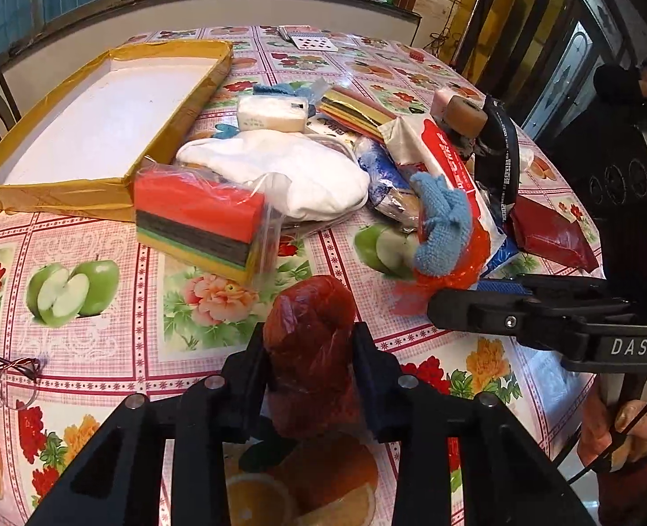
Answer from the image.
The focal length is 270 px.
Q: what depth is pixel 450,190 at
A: 11.0cm
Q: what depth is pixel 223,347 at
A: 13.2cm
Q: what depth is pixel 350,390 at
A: 10.1cm
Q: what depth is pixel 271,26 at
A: 47.3cm
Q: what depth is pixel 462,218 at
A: 10.3cm
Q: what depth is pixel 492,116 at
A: 17.4cm
